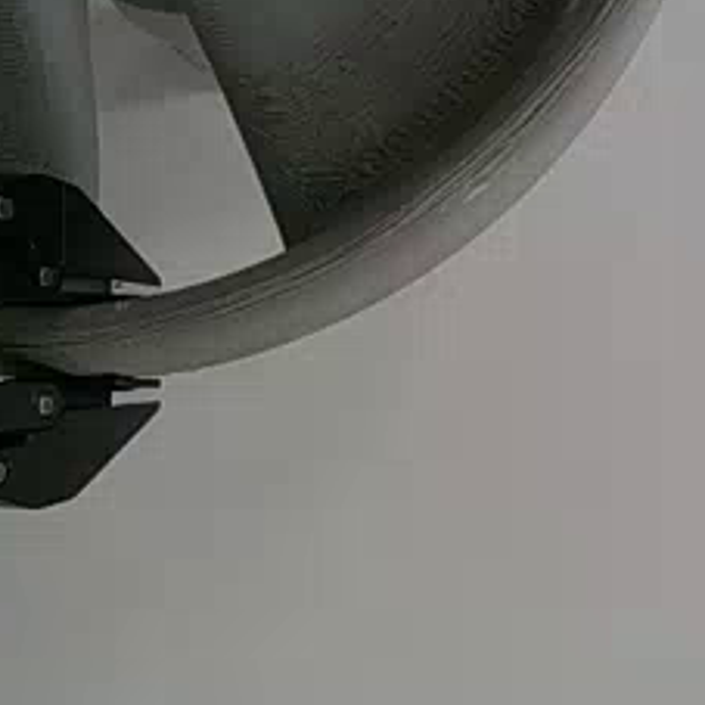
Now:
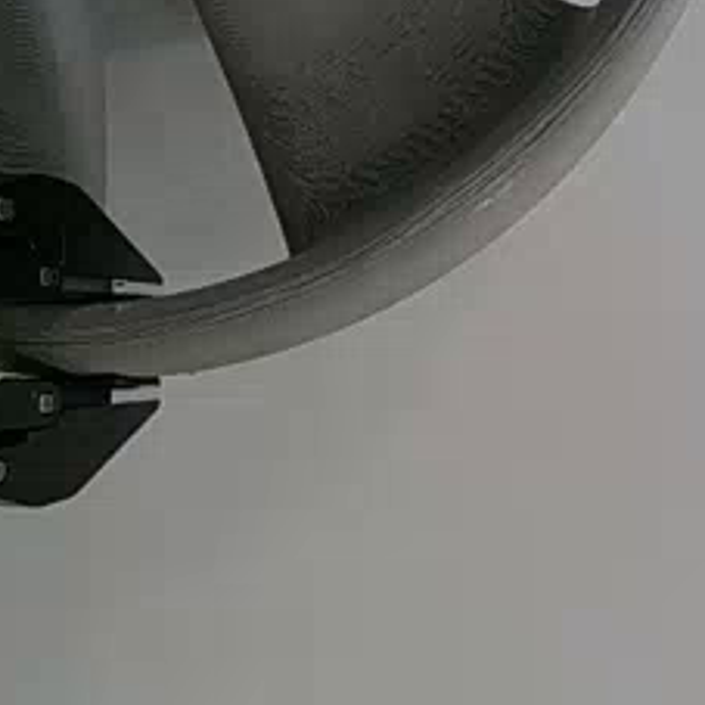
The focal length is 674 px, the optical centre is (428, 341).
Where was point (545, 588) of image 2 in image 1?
[495, 593]
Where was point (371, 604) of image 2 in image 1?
[346, 606]
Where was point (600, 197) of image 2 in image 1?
[544, 261]
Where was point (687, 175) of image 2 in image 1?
[617, 243]
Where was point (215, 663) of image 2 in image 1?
[210, 658]
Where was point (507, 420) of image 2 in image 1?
[464, 449]
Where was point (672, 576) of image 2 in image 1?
[602, 582]
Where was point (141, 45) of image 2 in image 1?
[156, 125]
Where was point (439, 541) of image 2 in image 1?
[405, 553]
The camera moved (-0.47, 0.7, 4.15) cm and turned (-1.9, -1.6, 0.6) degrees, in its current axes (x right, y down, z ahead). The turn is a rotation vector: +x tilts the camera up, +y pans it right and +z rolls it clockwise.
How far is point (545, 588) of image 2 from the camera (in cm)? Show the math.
Match in image 1: (495, 593)
Lens distortion: small
With the camera's turn undone = (495, 593) rotated by (1.9, 1.6, -0.6) degrees = (516, 568)
Parallax in x = 516 - 545 = -29 px
Pixels from centre = 516 - 428 = 88 px
Depth = (focal length × move right - pixels from centre × move ahead) / parallax = (674 × (-0.47) - 88 × 4.15) / (-29) = (-316.78 - 365.2) / (-29) = -681.98 / (-29) = 23.5 cm
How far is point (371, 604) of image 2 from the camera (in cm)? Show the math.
Match in image 1: (346, 606)
Lens distortion: small
With the camera's turn undone = (346, 606) rotated by (1.9, 1.6, -0.6) degrees = (369, 581)
Parallax in y = 581 - 604 = -23 px
Pixels from centre = 581 - 341 = 240 px
Depth = (focal length × move down - pixels from centre × move ahead) / parallax = (674 × 0.7 - 240 × 4.15) / (-23) = (471.8 - 996) / (-23) = -524.2 / (-23) = 22.8 cm
